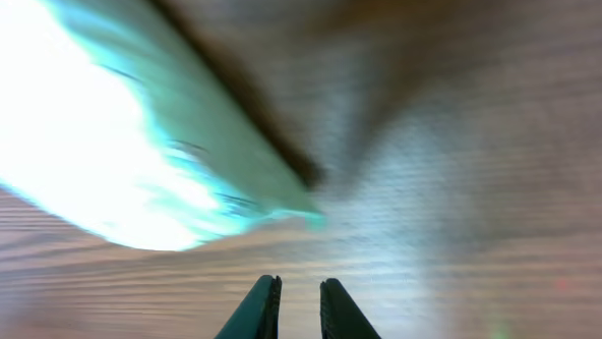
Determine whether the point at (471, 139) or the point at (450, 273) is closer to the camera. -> the point at (471, 139)
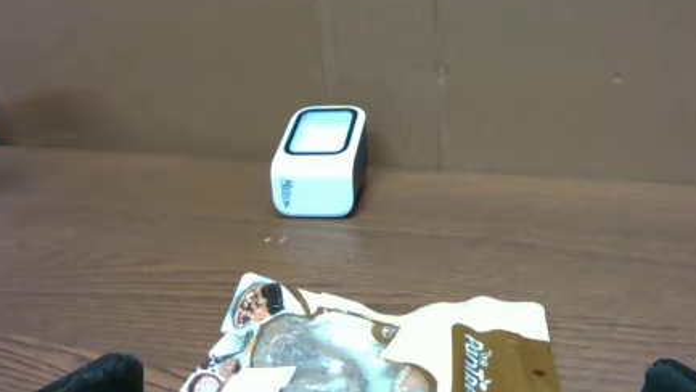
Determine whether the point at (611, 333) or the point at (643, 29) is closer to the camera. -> the point at (611, 333)
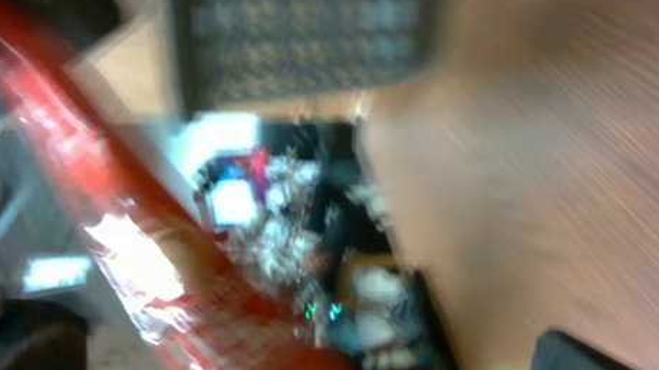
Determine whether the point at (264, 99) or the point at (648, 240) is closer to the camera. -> the point at (648, 240)
